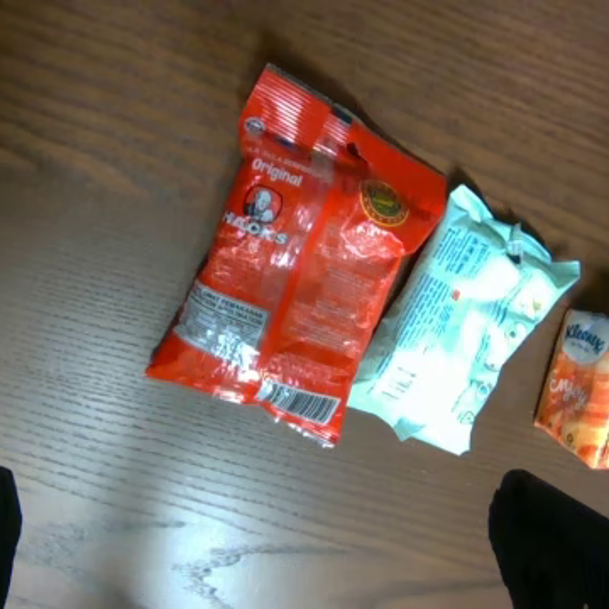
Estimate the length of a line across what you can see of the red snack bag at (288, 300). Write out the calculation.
Real size ≈ 15.1 cm
Opposite edges: (249, 402), (359, 120)
Size in pixels = √((359 - 249)² + (402 - 120)²) = 303 px
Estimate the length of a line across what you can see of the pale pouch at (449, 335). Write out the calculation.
Real size ≈ 12.8 cm
Opposite edges: (391, 426), (520, 227)
Size in pixels = √((520 - 391)² + (426 - 227)²) = 237 px
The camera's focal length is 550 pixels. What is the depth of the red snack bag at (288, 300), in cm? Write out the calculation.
Distance = focal length · real size / size in pixels = 550 · 15.1 / 303 = 27.4 cm
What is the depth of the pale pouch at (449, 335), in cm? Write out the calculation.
Distance = focal length · real size / size in pixels = 550 · 12.8 / 237 = 29.7 cm
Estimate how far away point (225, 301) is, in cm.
26.9
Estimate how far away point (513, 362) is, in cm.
32.3
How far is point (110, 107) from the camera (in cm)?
27.4
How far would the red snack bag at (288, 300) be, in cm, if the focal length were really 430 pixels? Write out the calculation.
Distance = focal length · real size / size in pixels = 430 · 15.1 / 303 = 21.4 cm
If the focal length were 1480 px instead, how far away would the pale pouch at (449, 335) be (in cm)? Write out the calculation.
Distance = focal length · real size / size in pixels = 1480 · 12.8 / 237 = 79.9 cm
